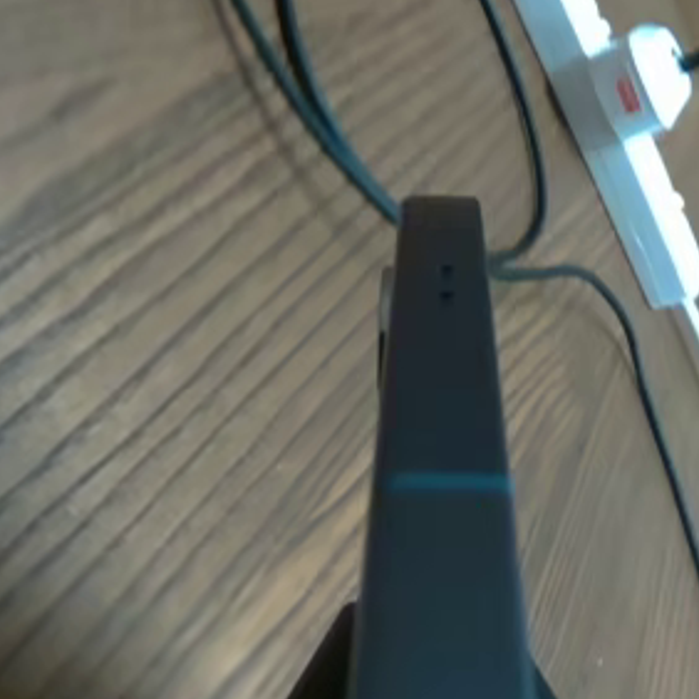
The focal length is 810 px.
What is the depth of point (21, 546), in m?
0.15
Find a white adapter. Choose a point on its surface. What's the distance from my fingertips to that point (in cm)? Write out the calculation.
Where the fingertips would meet: pixel (430, 645), depth ≈ 9.5 cm
White adapter: pixel (620, 83), depth ≈ 40.4 cm
Forward = object depth − fingertip depth = 40.4 − 9.5 = 30.9 cm
Right of the fingertips ≈ 9.3 cm
Down from the fingertips ≈ -17.3 cm
Total distance = √(forward² + right² + down²) = √(30.9² + 9.3² + (-17.3)²) = 36.6 cm
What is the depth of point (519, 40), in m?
0.41
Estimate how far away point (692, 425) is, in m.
0.48
